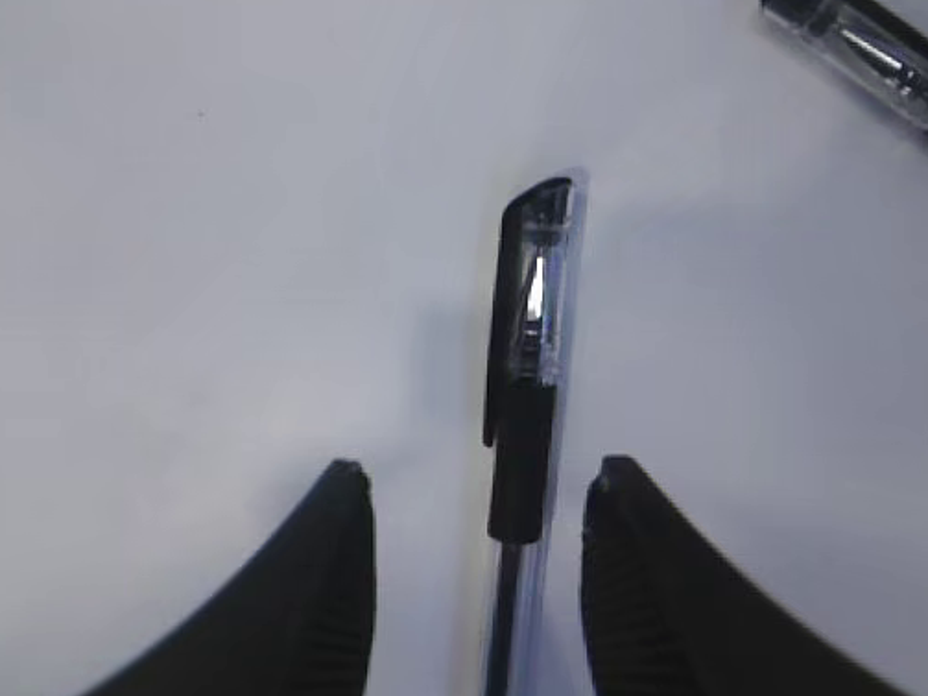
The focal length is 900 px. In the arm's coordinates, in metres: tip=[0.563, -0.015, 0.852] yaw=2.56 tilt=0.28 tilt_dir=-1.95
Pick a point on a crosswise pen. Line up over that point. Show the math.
Crosswise pen: pixel (526, 386)
Going straight down, the gripper lands at: (483, 391)
Offset right in the image ≈ 0.008 m
Offset up in the image ≈ 0.002 m
Image right, in the arm's axes = (cos(yaw), sin(yaw)) = (cos(2.56), sin(2.56)) = (-0.836, 0.549)
Image up, in the arm's axes = (-sin(yaw), cos(yaw)) = (-0.549, -0.836)
Move = offset right · image right + offset up · image up = 0.008 · (-0.836, 0.549) + 0.002 · (-0.549, -0.836) = (-0.008, 0.003) m
Target = tip + move = (0.563, -0.015) + (-0.008, 0.003) = (0.555, -0.012) m
Distance to move = √((-0.008)² + 0.003²) = 0.009 m
Lined up already (within 0.02 m)? 0.009 < 0.02, so yes
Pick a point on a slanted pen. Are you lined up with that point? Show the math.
Slanted pen: pixel (921, 74)
Going straight down, the gripper lands at: (483, 391)
Offset right in the image ≈ 0.078 m
Offset up in the image ≈ 0.058 m
Image right, in the arm's axes = (cos(yaw), sin(yaw)) = (cos(2.56), sin(2.56)) = (-0.836, 0.549)
Image up, in the arm's axes = (-sin(yaw), cos(yaw)) = (-0.549, -0.836)
Move = offset right · image right + offset up · image up = 0.078 · (-0.836, 0.549) + 0.058 · (-0.549, -0.836) = (-0.097, -0.006) m
Target = tip + move = (0.563, -0.015) + (-0.097, -0.006) = (0.466, -0.021) m
Distance to move = √((-0.097)² + (-0.006)²) = 0.097 m
Lined up (within 0.02 m)? 0.097 ≥ 0.02, so no
